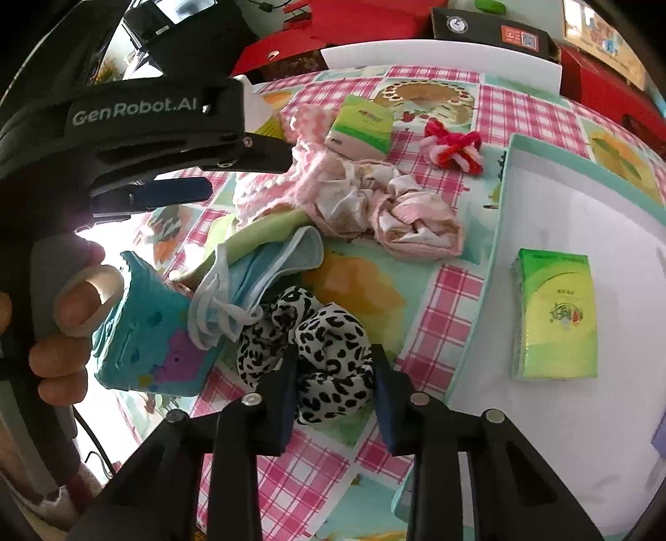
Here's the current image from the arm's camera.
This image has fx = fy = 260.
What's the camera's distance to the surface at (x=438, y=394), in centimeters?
11.3 cm.
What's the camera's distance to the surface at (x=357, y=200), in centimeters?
14.0 cm.
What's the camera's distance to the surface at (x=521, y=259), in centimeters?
9.9 cm.
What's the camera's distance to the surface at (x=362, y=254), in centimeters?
15.9 cm.
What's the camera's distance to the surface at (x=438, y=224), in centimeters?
12.4 cm.
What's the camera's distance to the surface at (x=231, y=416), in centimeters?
6.7 cm.
